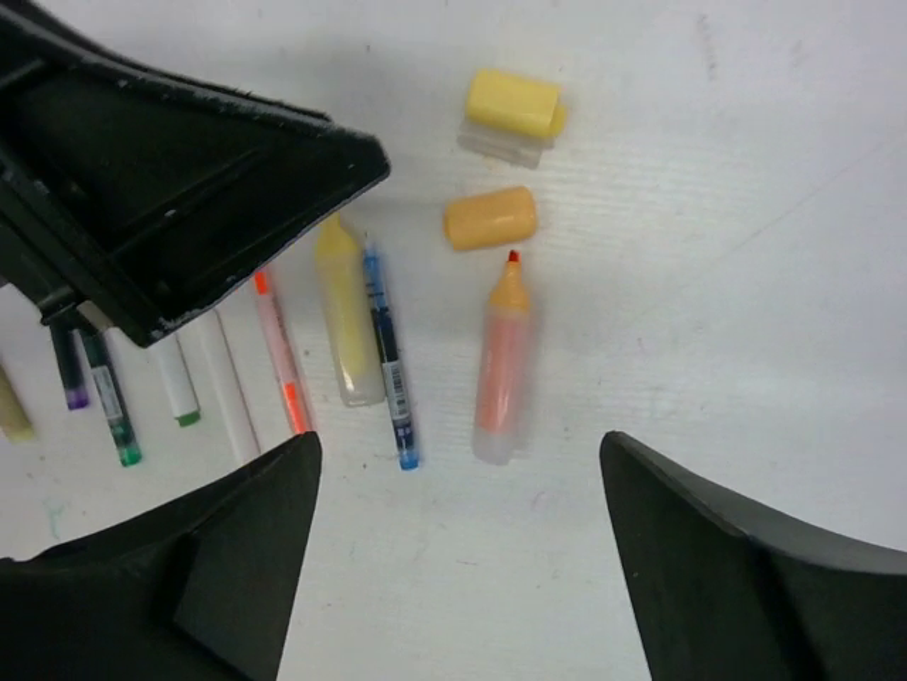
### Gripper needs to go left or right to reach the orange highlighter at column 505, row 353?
right

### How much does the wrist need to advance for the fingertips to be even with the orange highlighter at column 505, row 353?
around 0.092m

